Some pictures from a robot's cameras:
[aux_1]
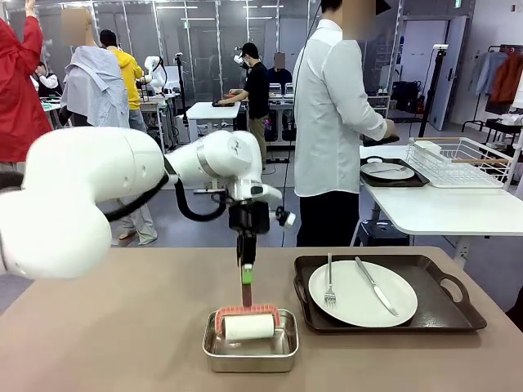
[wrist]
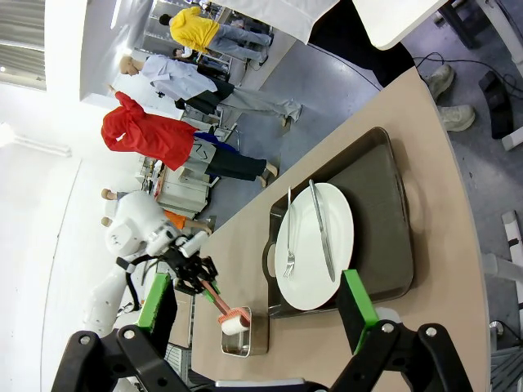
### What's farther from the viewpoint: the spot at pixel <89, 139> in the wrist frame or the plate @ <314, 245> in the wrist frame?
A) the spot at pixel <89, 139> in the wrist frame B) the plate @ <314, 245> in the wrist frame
A)

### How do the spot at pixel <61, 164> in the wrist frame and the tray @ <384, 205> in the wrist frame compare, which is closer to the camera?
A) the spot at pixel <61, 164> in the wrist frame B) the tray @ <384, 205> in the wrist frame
B)

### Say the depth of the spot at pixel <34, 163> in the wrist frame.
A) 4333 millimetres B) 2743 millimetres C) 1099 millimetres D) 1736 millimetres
A)

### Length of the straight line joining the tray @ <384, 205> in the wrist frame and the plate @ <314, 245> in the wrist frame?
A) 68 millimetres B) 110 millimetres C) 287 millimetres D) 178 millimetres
D)

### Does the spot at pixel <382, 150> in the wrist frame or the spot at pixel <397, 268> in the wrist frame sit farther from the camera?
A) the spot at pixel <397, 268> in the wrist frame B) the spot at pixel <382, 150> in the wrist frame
B)

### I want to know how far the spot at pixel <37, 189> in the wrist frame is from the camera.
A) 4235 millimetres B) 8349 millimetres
A)

